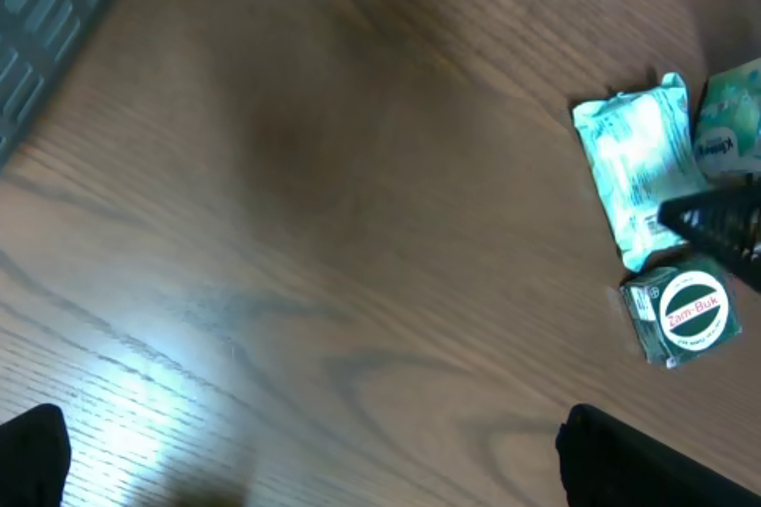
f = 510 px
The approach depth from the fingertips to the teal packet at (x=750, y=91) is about 28.1 centimetres.
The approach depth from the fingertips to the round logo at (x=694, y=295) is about 23.6 centimetres.
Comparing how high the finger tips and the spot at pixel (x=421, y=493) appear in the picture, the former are higher.
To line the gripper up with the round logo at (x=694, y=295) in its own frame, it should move 27.0 centimetres to the right and 10.9 centimetres down.
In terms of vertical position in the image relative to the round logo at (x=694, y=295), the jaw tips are further down.
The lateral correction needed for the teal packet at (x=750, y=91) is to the right.
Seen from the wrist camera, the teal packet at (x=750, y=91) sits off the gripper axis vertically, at 2.2 centimetres up.
